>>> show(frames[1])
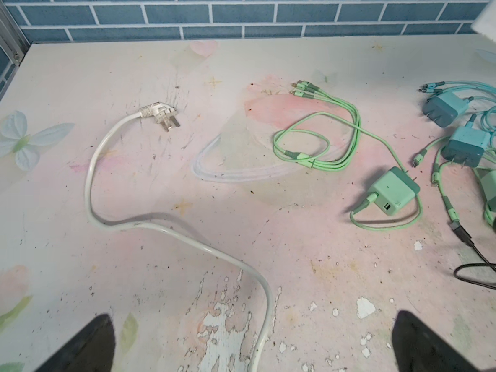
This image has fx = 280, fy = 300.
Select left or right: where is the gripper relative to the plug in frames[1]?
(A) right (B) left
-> A
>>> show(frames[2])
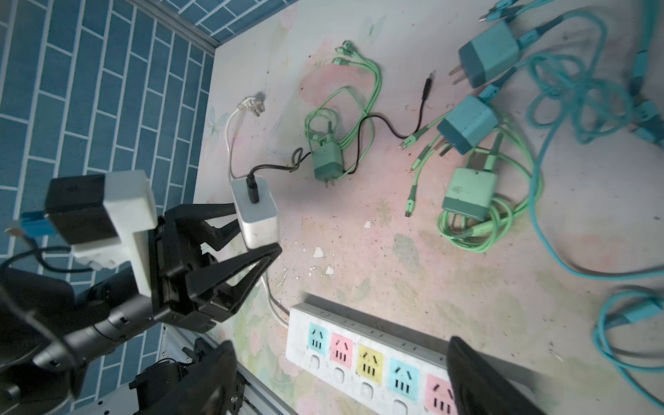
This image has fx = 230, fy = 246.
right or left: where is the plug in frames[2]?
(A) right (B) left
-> A
